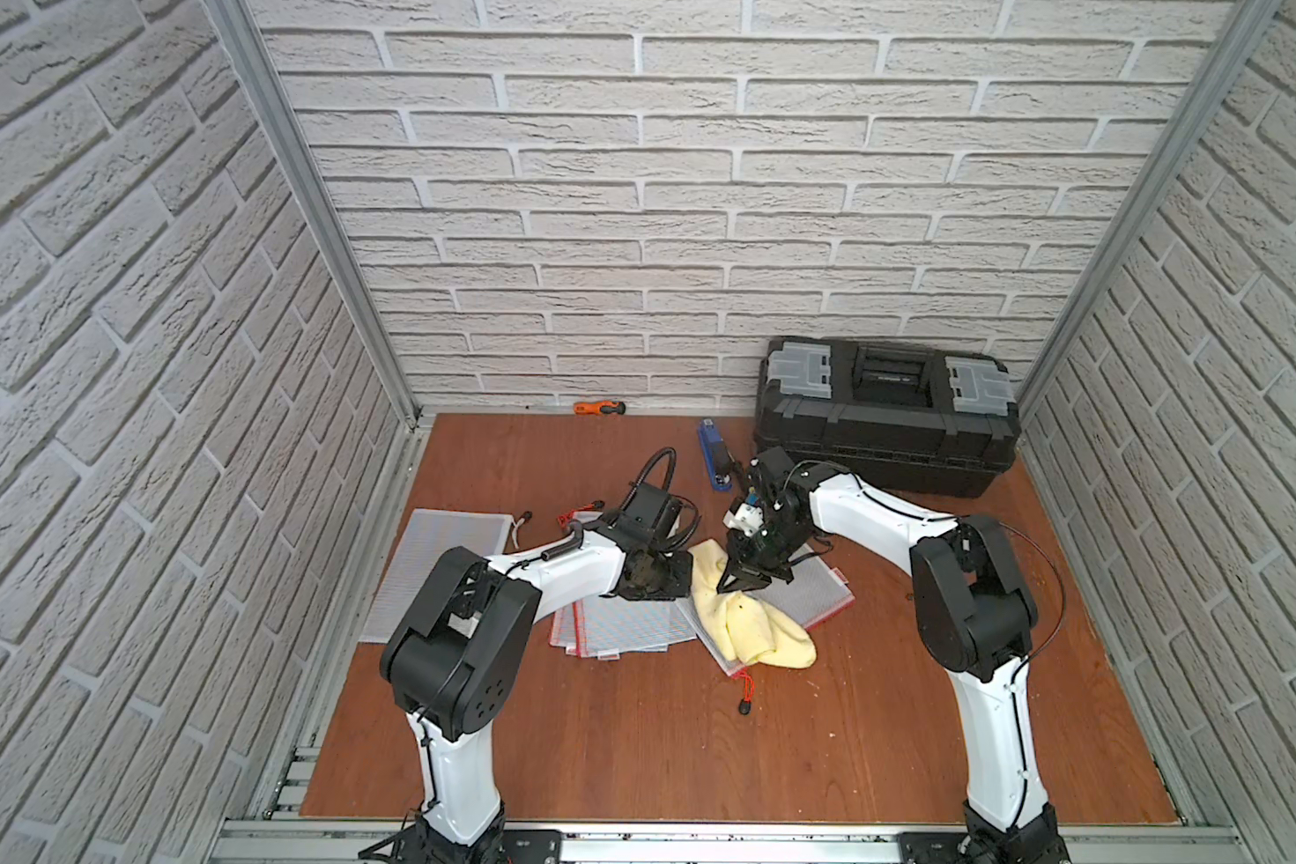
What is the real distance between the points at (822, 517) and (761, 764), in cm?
34.3
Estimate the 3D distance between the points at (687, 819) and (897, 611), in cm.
43.0
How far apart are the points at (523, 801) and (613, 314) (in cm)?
75.7
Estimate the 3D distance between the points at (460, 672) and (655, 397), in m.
0.812
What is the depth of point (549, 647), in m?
0.931
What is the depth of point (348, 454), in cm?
105.7
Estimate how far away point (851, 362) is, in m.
1.044
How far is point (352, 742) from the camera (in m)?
0.851
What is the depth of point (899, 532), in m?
0.631
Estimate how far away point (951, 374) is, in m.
1.044
